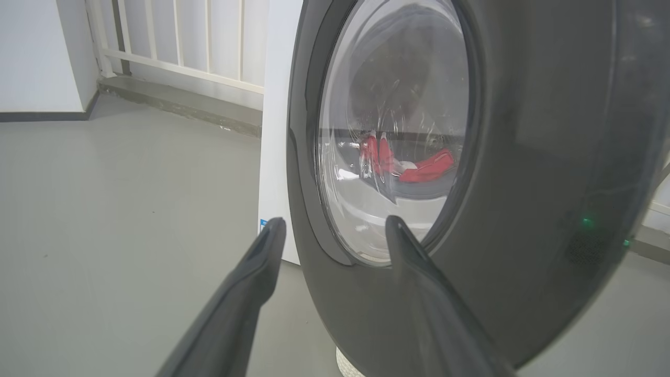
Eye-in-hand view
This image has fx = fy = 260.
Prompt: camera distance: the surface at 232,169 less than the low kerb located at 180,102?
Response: Yes.

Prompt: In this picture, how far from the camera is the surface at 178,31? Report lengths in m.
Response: 1.235 m.

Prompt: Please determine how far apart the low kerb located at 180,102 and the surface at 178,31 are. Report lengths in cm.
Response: 35.6 cm.

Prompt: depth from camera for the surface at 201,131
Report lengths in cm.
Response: 133.6 cm.

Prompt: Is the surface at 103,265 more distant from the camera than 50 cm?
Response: Yes.

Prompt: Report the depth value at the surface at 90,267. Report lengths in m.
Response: 0.587 m.

